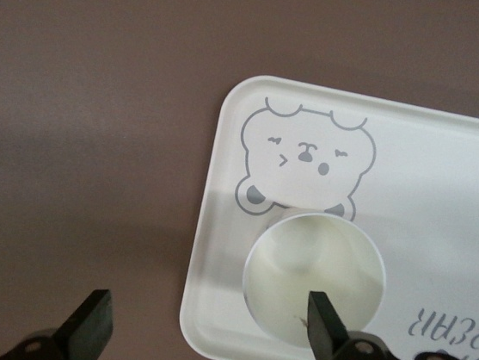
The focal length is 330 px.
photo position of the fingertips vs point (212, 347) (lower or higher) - higher
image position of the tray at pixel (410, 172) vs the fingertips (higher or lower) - higher
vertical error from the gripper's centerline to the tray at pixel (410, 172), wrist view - 62 millimeters up
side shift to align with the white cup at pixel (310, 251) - 73 millimeters right
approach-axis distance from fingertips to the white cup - 97 millimeters
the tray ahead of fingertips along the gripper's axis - 95 millimeters
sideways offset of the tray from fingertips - 148 millimeters right
